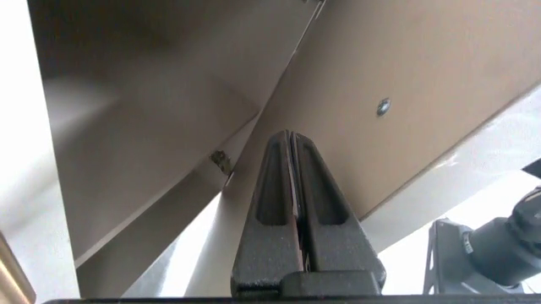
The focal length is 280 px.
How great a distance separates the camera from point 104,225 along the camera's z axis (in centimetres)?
23.5

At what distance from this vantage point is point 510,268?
0.351 metres

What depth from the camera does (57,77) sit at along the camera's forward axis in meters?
0.325

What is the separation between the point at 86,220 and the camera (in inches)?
9.11

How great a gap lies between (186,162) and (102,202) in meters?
0.094

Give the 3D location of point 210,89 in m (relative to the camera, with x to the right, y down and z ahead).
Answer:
(-0.093, -0.104, 0.427)

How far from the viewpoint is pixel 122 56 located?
39.8 cm

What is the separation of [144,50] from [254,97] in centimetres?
18.8

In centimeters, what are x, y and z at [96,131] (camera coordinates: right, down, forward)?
(-18.8, -2.7, 29.4)

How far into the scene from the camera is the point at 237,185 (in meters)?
0.471

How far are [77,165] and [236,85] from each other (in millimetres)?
265

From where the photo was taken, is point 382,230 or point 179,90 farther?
point 179,90

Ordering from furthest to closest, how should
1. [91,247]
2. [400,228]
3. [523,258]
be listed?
[523,258]
[91,247]
[400,228]

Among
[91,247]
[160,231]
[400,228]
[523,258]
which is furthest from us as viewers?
[160,231]

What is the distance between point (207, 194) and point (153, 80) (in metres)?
0.252

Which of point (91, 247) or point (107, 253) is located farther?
point (107, 253)

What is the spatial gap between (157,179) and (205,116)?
0.414 ft

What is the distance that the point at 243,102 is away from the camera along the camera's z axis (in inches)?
17.27

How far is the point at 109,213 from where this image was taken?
0.243 meters

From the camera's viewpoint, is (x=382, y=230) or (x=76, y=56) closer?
(x=382, y=230)

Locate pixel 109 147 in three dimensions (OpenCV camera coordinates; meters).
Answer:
(-0.170, -0.010, 0.287)

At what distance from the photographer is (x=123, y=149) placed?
0.292 m

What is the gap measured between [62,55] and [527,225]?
2.063ft
